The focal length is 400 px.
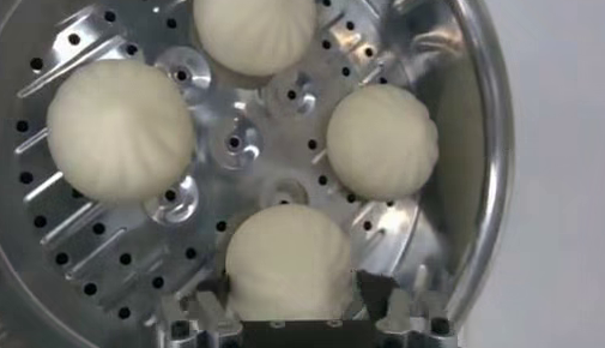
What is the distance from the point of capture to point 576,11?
38.3 cm

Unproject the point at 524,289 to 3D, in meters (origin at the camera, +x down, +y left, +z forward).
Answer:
(0.098, -0.187, 0.339)

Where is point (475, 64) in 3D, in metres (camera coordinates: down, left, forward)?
(-0.062, -0.097, 0.232)

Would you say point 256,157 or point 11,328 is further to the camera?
point 256,157

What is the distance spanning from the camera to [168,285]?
0.227m

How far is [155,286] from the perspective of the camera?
0.226 m

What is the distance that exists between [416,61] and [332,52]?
56 millimetres

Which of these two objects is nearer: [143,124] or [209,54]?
[143,124]

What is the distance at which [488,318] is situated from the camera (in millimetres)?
327

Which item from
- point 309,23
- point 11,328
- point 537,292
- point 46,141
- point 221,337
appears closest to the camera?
point 221,337

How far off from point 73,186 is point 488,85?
0.231m

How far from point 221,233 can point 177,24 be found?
0.431 feet

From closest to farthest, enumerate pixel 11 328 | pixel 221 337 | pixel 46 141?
pixel 221 337 < pixel 11 328 < pixel 46 141

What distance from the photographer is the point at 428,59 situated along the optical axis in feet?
0.846

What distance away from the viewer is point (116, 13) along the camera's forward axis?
0.231 m

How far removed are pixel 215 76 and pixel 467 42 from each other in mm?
150

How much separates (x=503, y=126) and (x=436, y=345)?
0.437 feet

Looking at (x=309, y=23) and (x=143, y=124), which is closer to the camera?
(x=143, y=124)

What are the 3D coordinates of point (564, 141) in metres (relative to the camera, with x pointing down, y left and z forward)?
(-0.029, -0.234, 0.366)

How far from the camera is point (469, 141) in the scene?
239mm

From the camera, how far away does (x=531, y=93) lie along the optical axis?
1.182 feet

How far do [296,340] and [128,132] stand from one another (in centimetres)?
12.2

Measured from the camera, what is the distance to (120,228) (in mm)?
221
